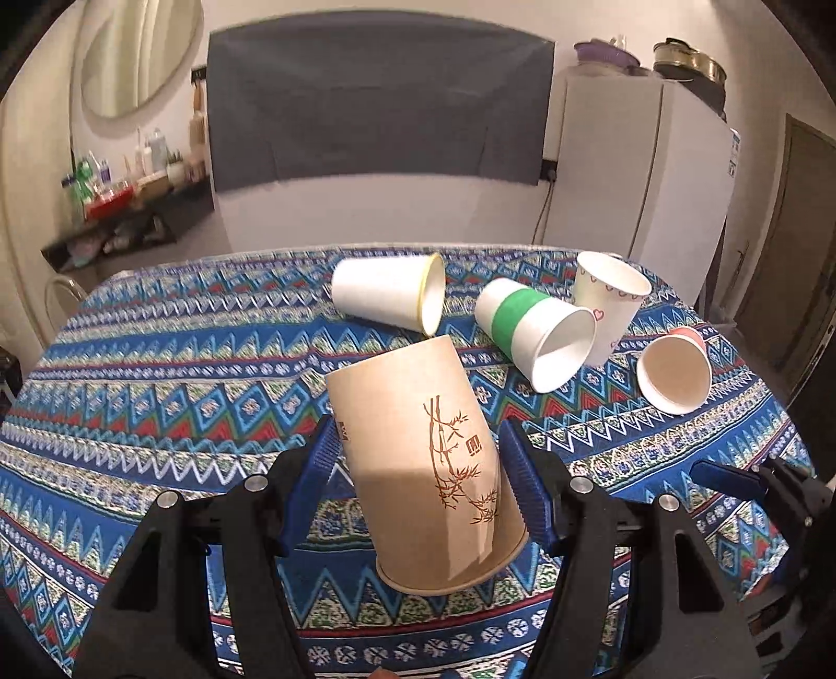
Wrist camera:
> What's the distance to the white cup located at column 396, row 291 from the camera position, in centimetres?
25.7 centimetres
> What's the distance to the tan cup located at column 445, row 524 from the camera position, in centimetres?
9.1 centimetres
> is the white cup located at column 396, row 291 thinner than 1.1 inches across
no
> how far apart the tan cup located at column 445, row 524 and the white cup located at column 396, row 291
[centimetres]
19.4 centimetres
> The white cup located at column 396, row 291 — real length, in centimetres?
10.8 centimetres
